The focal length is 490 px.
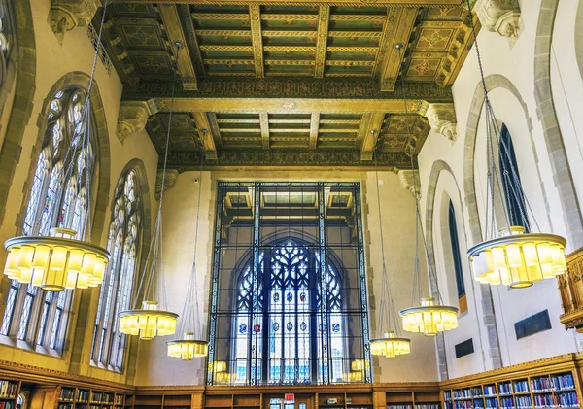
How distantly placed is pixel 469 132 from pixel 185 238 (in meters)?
8.51

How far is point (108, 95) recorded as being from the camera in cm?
1098

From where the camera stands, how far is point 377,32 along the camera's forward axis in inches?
427

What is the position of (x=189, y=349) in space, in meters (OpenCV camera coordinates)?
(-2.29, 3.27, 11.08)

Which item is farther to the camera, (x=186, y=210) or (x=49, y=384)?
(x=186, y=210)

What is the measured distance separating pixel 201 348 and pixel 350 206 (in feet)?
26.7

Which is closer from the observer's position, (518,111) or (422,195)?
(518,111)

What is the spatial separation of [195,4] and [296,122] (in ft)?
17.8

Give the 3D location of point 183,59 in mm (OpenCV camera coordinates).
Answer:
(-2484, -3320, 11242)

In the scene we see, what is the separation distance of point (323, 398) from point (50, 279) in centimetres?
996

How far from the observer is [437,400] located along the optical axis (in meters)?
13.2

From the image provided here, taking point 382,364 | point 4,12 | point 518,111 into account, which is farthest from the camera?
point 382,364

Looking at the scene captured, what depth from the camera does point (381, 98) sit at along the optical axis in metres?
12.2

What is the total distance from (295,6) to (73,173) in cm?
571

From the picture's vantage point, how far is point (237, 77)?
1230 centimetres

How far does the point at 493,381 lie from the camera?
9664 mm

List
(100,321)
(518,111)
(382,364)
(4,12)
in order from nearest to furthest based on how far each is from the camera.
(4,12), (518,111), (100,321), (382,364)

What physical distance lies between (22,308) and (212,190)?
25.9 ft

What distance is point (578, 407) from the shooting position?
269 inches

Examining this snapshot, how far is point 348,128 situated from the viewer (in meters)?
14.9

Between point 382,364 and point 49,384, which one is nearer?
point 49,384

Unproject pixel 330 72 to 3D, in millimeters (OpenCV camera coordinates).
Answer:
(984, -3304, 12258)

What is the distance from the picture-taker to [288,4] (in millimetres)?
9391
